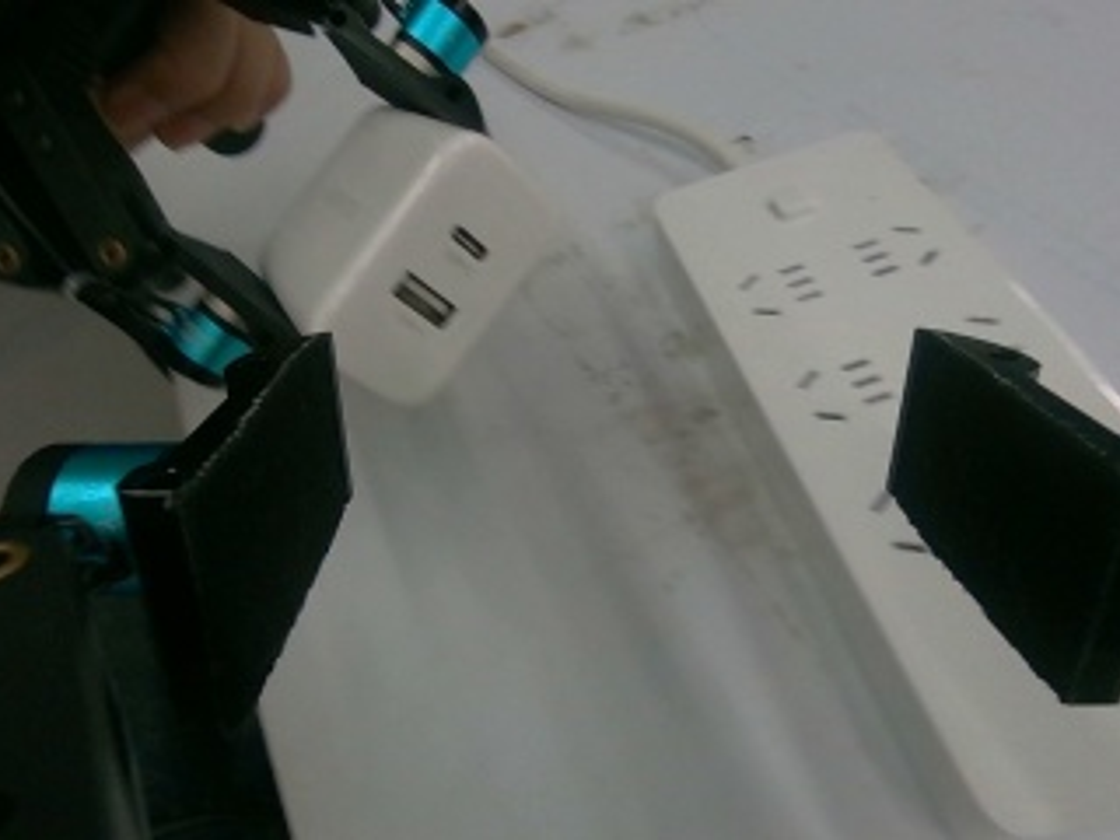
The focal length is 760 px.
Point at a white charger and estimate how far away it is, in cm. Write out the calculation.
Position in the image: (418, 232)
Endpoints: (319, 174), (491, 317)
Size in the image = sqrt((491 - 319)^2 + (317 - 174)^2) = 224 px
Real size: about 4.9 cm
Distance from the camera = focal length * real size / size in the image = 760 * 4.9 / 224 = 16.6 cm
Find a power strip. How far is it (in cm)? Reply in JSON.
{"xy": [831, 257], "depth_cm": 23.7}
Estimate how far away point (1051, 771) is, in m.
0.148
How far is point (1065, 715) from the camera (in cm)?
15.3
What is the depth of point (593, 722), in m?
0.199
